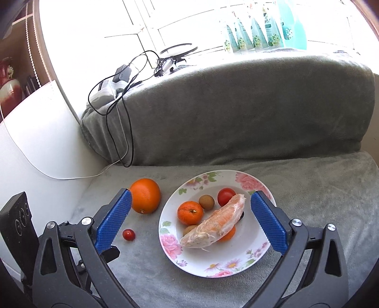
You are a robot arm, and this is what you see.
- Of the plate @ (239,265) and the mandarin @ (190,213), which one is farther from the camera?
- the mandarin
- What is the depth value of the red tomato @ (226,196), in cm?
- around 21.2 centimetres
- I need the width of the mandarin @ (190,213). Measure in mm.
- around 41 millimetres
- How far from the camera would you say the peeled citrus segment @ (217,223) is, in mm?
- around 151 millimetres
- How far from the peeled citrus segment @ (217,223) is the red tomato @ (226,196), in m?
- around 0.067 metres
